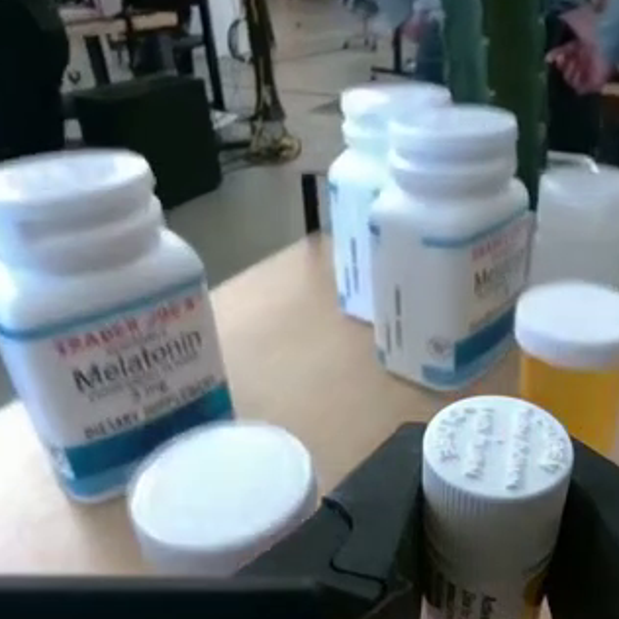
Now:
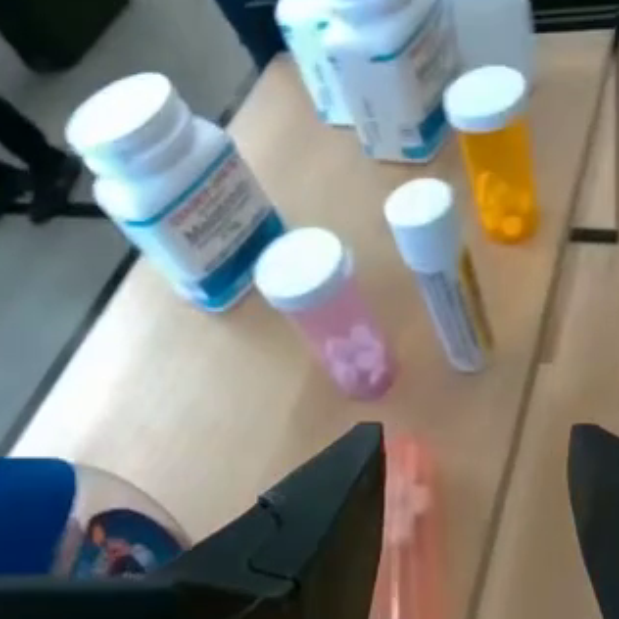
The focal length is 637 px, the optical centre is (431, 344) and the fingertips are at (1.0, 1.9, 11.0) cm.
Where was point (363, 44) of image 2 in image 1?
[419, 218]
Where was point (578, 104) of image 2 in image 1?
out of view
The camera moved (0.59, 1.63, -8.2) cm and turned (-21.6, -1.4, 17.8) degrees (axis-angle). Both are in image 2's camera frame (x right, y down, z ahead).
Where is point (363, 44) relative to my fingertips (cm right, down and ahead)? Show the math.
Match in image 1: (419, 218)
Lens distortion: small
With the camera's turn undone = (419, 218) rotated by (21.6, 1.4, -17.8) degrees = (348, -52)
Shift in y = -52 - 44 = -96 px
Pixels from centre = -52 - 344 = -396 px
Depth = (focal length * move down - pixels from centre * move ahead) / shift = (637 * 1.63 - (-396) * (-8.2)) / (-96) = (1038.31 - 3247.2) / (-96) = -2208.89 / (-96) = 23.0 cm
Right of the camera = (x - centre x) * depth / focal length = (363 - 431) * 23.0 / 637 = -2.5 cm
Down from the camera = (y - centre y) * depth / focal length = (44 - 344) * 23.0 / 637 = -10.8 cm
Offset = (right, down, depth) - fingertips = (-2.5, -10.8, 23.0) - (1.0, 1.9, 11.0) = (-3.5, -12.7, 12.0) cm
Between the fingers? no
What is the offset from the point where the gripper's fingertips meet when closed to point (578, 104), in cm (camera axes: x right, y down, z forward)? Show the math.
Match in image 1: out of view, so can't triangulate
Estimated depth ~ 28.1 cm
Right of the camera = (x - centre x) * depth / focal length = (578 - 431) * 28.1 / 637 = 6.5 cm
Down from the camera = (y - centre y) * depth / focal length = (104 - 344) * 28.1 / 637 = -10.6 cm
Offset = (right, down, depth) - fingertips = (6.5, -10.6, 28.1) - (1.0, 1.9, 11.0) = (5.5, -12.5, 17.1) cm
Between the fingers? no
